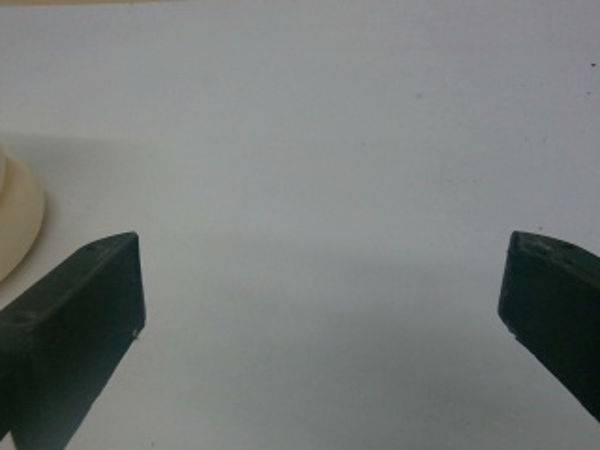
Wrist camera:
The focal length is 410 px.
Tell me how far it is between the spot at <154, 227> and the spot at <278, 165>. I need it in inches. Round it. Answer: 3
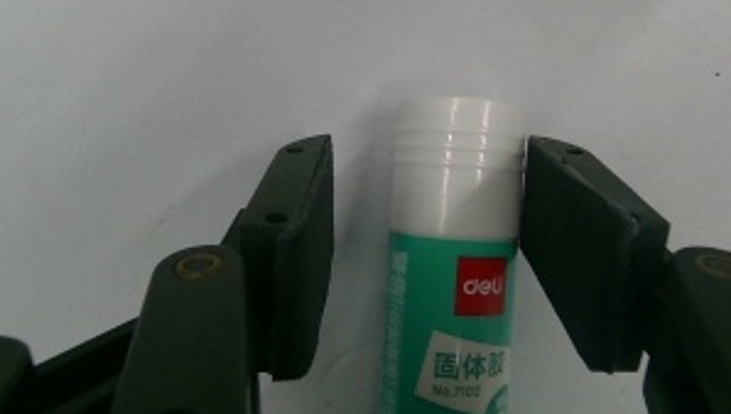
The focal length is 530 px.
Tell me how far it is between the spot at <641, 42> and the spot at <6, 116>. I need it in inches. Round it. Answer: 6
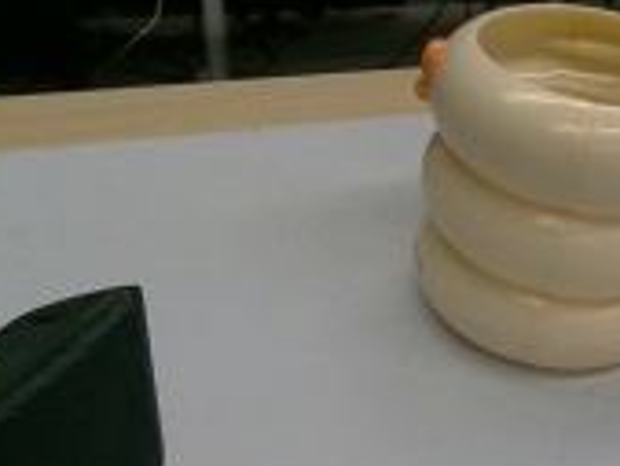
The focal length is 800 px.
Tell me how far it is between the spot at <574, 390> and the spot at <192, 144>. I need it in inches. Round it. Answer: 9
